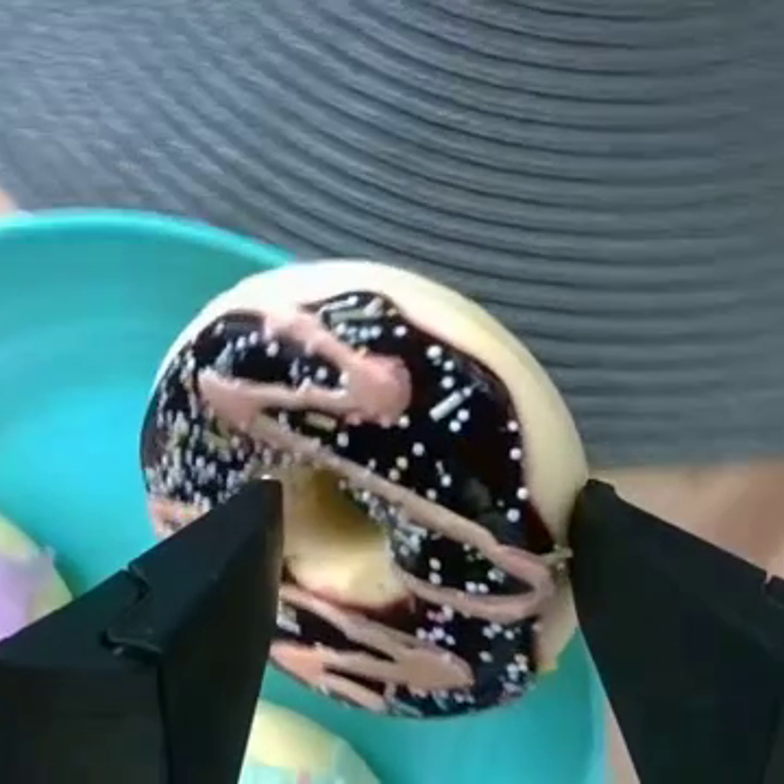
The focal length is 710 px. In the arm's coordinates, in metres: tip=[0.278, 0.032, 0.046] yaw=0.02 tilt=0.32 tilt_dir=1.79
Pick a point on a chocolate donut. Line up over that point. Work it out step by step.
Chocolate donut: at (349, 384)
Going straight down, the gripper lands at: (436, 522)
Error right in the image ≈ -0.012 m
Error up in the image ≈ 0.021 m
Image right, in the arm's axes = (cos(yaw), sin(yaw)) = (cos(0.02), sin(0.02)) = (1.000, 0.020)
Image up, in the arm's axes = (-sin(yaw), cos(yaw)) = (-0.020, 1.000)
Move = error right × image right + error up × image up = -0.012 × (1.000, 0.020) + 0.021 × (-0.020, 1.000) = (-0.012, 0.021) m
New position = tip + move = (0.278, 0.032) + (-0.012, 0.021) = (0.266, 0.053) m
Distance to move = √((-0.012)² + 0.021²) = 0.024 m
Already lined up (within 0.02 m)? 0.024 ≥ 0.02, so no
